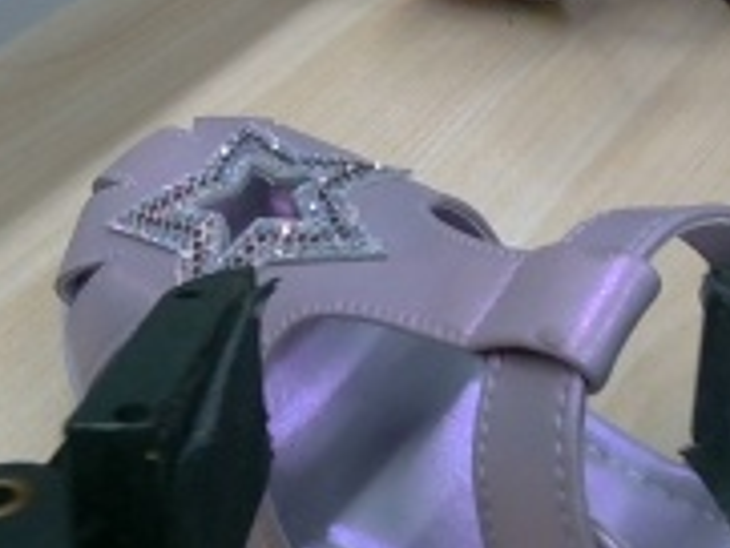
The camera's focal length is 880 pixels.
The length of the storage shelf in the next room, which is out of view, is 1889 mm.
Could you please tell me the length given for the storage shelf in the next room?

The storage shelf's length is given as 1889 mm.

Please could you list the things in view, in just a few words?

Sandal, star decoration, gripper fingers, wood-grain surface

Identify the one closer to the camera: the spot at (159, 545) or the point at (530, 312). Tell me briefly.

Going with the spot at (159, 545).

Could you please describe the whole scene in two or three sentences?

A light purple sandal with a sparkly star decoration near its toe rests on a pale wood-grain surface. Dark gripper fingers reach in from the left and right edges of the photo. The sandal has visible stitching and a shiny insole.

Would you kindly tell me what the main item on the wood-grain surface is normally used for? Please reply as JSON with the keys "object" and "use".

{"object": "sandal", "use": "worn on the foot to protect it while walking"}

